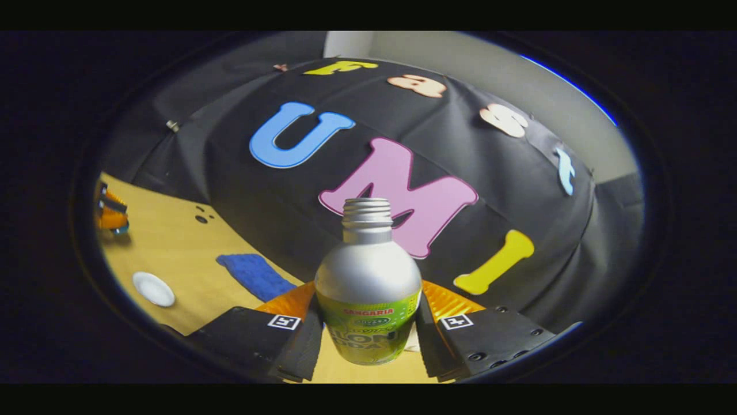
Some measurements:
> Can you tell how far pixel column 406, row 291 is from the camera? (in meters)
0.088m or so.
> depth of pixel column 329, row 223
(in meters)
Depth: 0.503m.
> How long would a straight line from pixel column 311, row 301 to pixel column 322, row 117 be? (in meters)
Roughly 0.574m in a straight line.
> Pixel column 299, row 229 and pixel column 384, row 205: which of them is farther from the lens?
Looks like pixel column 299, row 229.
> With pixel column 311, row 301 as zero, what's the depth of pixel column 322, row 117? (in meters)
That's about 0.391m.
> Let me know the depth of pixel column 328, row 131. (in meters)
Somewhere near 0.493m.
> How distant is pixel column 406, row 291 from pixel column 328, row 131? (in meters)
About 0.539m apart.
> Could you tell me how far apart pixel column 384, row 205 and pixel column 299, row 229 really are? (in meters)
Just about 0.469m.
